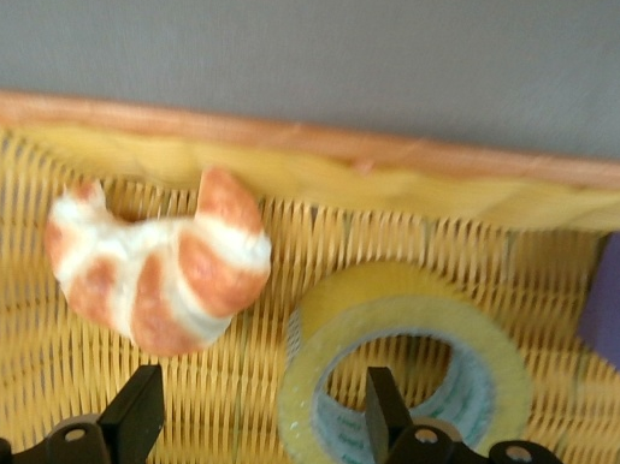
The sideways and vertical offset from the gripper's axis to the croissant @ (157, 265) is forty-eight millimetres left and forty-three millimetres up.
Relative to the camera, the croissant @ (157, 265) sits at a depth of two hundred millimetres.
